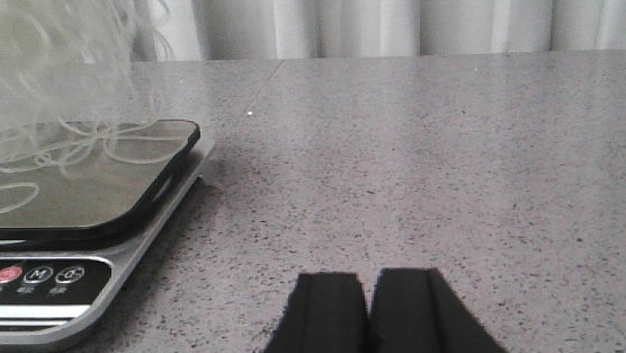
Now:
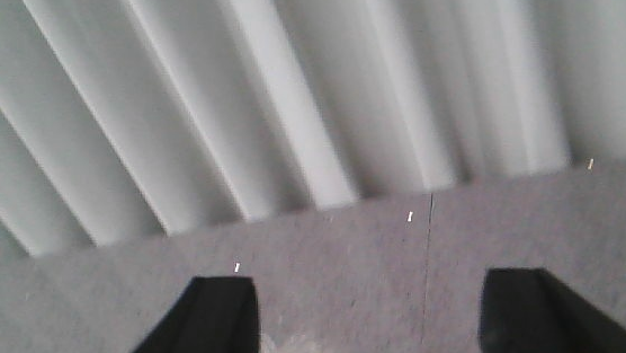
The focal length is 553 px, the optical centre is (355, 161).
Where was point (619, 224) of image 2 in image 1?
[446, 83]
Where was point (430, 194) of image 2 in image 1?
[281, 60]
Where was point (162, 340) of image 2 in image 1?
on the gripper
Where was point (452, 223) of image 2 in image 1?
[293, 75]
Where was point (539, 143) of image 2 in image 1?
[392, 30]
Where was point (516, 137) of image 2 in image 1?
[372, 24]
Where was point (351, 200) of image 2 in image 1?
[198, 56]
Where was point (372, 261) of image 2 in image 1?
[202, 88]
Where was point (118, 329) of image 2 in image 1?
out of view
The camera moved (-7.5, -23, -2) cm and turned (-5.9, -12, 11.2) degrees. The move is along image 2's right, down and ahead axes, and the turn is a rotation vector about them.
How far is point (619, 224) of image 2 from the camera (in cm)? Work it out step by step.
Same point in image 1: (446, 83)
Lens distortion: small
With the camera's turn undone = (446, 83) rotated by (5.9, 12, -11.2) degrees = (549, -12)
Parallax in y = -12 - 224 = -236 px
Pixels from centre = -12 - 161 = -173 px
Depth = (focal length * move down - pixels from centre * move ahead) / parallax = (553 * (-23) - (-173) * (-2)) / (-236) = (-12719 - 346) / (-236) = -13065 / (-236) = 55.4 cm
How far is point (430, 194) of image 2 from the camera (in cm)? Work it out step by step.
Same point in image 1: (281, 60)
Lens distortion: small
With the camera's turn undone = (281, 60) rotated by (5.9, 12, -11.2) degrees = (372, 7)
Parallax in y = 7 - 194 = -187 px
Pixels from centre = 7 - 161 = -154 px
Depth = (focal length * move down - pixels from centre * move ahead) / parallax = (553 * (-23) - (-154) * (-2)) / (-187) = (-12719 - 308) / (-187) = -13027 / (-187) = 69.7 cm
